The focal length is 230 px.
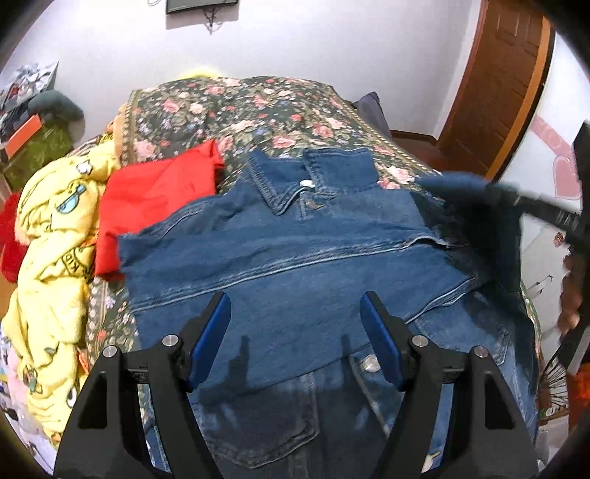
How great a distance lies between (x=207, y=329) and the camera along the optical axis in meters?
0.08

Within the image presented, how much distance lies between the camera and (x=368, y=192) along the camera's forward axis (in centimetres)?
30.2

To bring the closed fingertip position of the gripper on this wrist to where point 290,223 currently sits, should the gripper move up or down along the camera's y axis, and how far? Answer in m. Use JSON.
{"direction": "up", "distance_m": 0.053}

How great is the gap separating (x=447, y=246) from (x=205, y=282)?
0.986 feet

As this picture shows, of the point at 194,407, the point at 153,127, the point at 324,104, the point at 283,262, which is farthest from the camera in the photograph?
the point at 324,104

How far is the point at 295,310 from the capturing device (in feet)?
0.62

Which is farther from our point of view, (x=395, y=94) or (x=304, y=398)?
(x=395, y=94)

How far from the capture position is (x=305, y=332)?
0.18 meters

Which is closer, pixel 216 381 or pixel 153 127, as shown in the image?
pixel 216 381

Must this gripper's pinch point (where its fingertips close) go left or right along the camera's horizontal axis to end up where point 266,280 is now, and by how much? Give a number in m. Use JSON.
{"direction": "left", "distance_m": 0.027}

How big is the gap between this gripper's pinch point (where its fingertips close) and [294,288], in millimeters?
74

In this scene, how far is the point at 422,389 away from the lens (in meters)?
0.05

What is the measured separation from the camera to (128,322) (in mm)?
216

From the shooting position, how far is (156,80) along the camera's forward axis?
0.92 m

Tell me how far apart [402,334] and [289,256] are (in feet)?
0.53

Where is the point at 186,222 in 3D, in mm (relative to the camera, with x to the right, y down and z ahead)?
(-138, -20, 267)

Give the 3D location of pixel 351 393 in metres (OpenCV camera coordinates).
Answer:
(0.042, 0.116, 0.137)

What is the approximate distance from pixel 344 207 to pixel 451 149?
7.001 feet

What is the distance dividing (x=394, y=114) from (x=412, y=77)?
15.47 inches

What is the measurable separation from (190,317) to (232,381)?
77 millimetres

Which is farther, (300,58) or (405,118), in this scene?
(405,118)

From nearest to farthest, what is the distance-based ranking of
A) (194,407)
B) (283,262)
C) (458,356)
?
(458,356) < (194,407) < (283,262)

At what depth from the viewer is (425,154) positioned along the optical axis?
1.69 metres

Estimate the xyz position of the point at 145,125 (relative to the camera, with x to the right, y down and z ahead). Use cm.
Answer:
(-35.1, -26.6, 39.9)

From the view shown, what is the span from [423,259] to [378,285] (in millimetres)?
77

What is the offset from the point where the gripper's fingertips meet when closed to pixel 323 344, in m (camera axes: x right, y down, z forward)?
(0.024, 0.052, 0.039)

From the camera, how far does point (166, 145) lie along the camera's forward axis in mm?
441
